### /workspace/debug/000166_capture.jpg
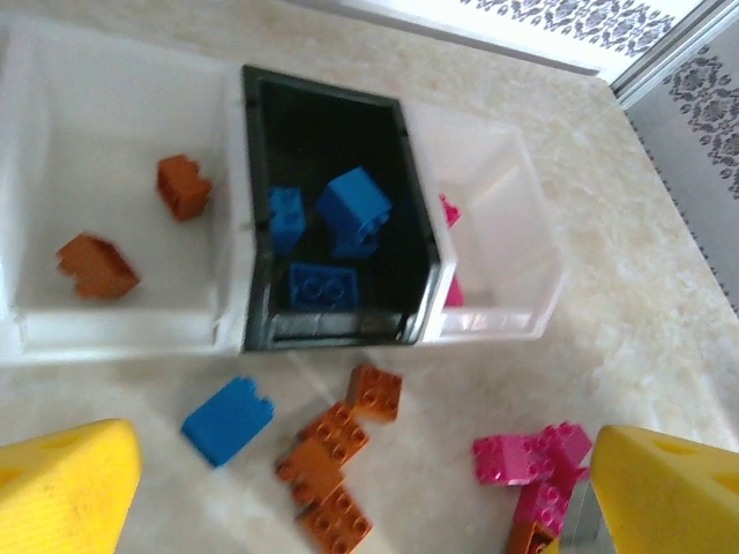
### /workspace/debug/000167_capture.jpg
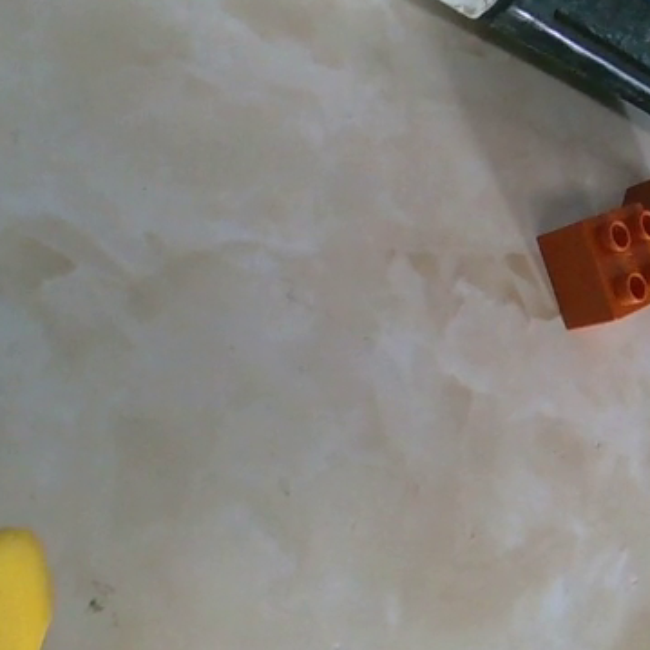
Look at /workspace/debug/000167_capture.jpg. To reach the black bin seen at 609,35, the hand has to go right.
